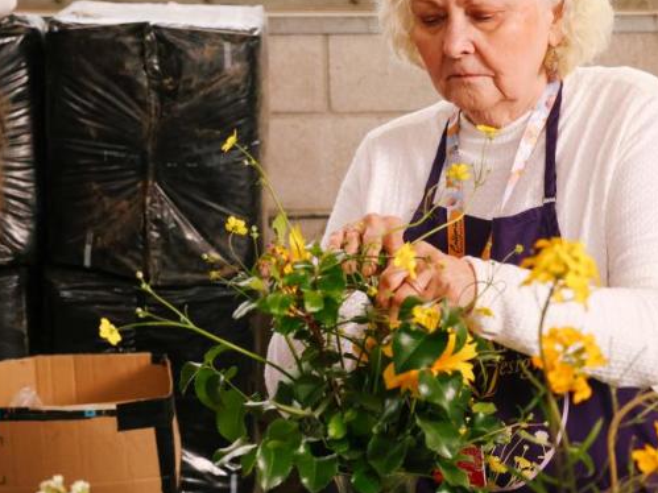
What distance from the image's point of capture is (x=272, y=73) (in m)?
3.94

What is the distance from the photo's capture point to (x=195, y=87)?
326cm

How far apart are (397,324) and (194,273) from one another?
1946 mm

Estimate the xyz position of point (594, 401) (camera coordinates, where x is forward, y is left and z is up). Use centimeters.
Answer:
(208, -34, -20)

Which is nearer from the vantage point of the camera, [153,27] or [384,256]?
[384,256]

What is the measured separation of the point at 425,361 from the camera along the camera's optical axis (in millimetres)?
1297

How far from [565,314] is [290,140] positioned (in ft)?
7.02

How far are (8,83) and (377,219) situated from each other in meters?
1.73

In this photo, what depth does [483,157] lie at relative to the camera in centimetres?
224

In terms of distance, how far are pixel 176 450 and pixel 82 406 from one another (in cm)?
18

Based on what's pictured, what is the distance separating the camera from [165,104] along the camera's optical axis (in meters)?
3.26

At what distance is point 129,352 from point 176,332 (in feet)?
0.56

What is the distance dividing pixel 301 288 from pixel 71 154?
80.4 inches

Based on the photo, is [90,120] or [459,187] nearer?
[459,187]

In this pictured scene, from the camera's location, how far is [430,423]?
1342mm

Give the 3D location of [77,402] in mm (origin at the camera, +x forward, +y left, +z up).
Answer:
(2969, 447, -280)

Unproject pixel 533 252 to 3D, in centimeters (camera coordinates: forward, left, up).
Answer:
(215, -27, -1)

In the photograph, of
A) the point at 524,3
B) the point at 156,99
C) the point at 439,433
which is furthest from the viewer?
the point at 156,99

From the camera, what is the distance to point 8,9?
3412 mm

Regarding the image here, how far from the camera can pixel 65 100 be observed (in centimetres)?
330

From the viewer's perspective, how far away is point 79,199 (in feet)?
10.9

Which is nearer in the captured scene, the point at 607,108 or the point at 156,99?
the point at 607,108

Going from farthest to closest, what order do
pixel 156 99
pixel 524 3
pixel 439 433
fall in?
pixel 156 99 → pixel 524 3 → pixel 439 433
